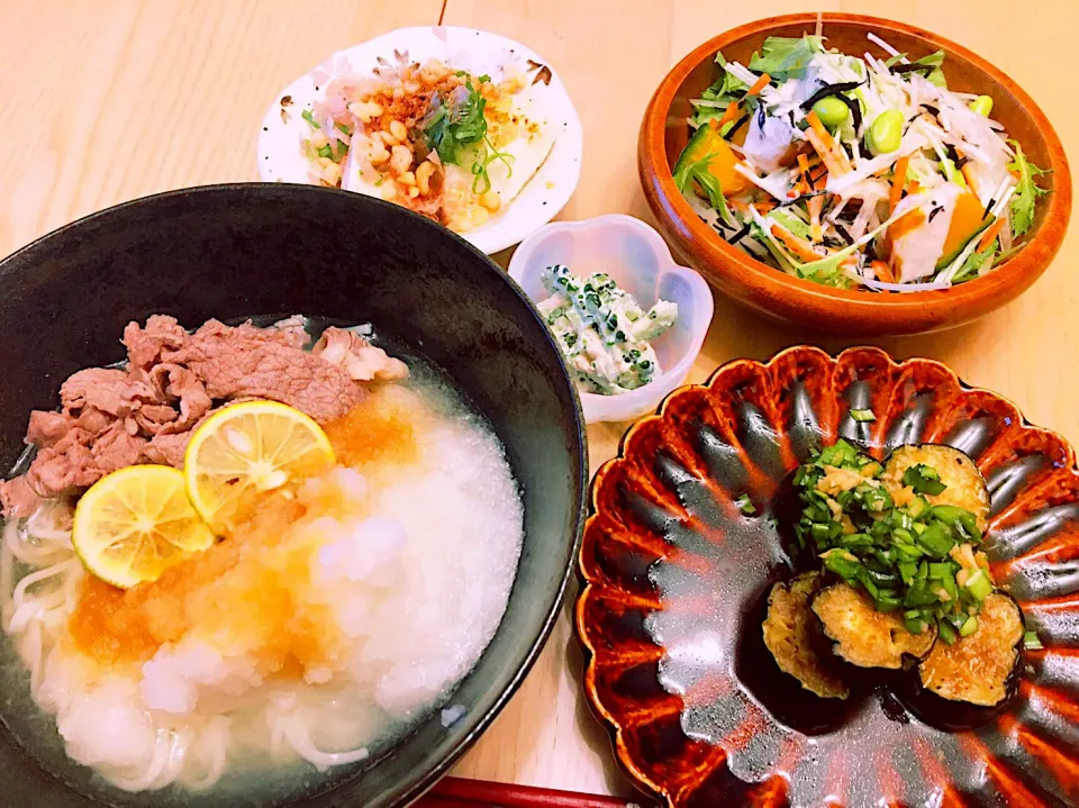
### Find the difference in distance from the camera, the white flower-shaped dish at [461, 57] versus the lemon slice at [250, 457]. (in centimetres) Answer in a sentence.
The white flower-shaped dish at [461, 57] sits 14.8 centimetres further back.

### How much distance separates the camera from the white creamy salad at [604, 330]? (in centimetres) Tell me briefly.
40.2 centimetres, roughly.

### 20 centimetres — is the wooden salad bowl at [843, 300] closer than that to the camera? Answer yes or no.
No

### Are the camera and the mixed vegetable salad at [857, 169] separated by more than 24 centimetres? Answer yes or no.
Yes

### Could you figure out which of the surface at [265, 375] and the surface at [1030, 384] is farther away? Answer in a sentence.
It would be the surface at [1030, 384].

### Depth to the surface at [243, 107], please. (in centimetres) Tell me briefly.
About 50.3 centimetres.

